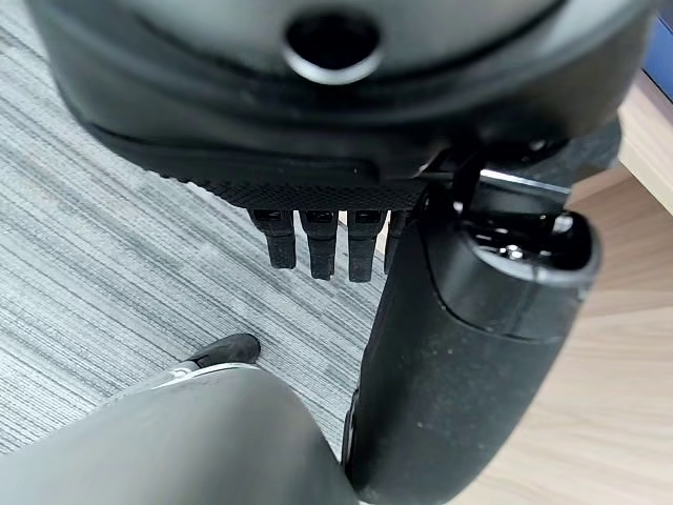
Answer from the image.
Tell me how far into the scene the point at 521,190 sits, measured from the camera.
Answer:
~5.5 cm
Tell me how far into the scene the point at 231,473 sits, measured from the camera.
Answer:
~7.3 cm
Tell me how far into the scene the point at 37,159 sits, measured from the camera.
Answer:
~50.7 cm
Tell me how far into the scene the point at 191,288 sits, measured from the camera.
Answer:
~54.4 cm
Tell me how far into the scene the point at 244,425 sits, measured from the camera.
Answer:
~8.8 cm
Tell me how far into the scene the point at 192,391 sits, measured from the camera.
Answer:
~10.1 cm
